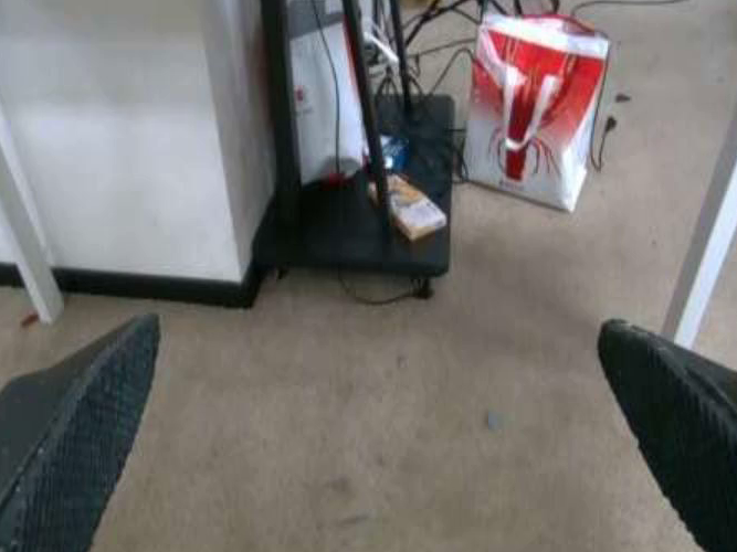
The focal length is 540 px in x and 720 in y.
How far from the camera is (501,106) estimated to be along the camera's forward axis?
1277 millimetres

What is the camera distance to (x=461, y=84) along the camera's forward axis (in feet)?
5.899

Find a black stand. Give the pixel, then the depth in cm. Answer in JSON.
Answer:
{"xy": [364, 231], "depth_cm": 114.3}

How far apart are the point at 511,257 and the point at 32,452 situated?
118.9 cm

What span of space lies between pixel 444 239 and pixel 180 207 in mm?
528

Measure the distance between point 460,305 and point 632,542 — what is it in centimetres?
45.4

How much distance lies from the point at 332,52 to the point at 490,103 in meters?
0.414

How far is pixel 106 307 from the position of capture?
1.109 metres

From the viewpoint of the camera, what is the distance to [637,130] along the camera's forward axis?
1607 millimetres

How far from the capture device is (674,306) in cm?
88.8

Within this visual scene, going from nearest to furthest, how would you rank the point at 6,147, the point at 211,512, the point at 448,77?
the point at 211,512 → the point at 6,147 → the point at 448,77

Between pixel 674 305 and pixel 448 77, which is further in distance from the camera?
pixel 448 77

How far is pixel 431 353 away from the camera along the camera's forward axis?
1.008m

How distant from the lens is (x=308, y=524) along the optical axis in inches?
30.47

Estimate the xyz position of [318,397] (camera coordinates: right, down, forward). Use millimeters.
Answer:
(-90, 163, 937)

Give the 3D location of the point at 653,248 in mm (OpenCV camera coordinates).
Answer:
(622, -43, 1223)

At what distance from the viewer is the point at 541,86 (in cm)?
121.9
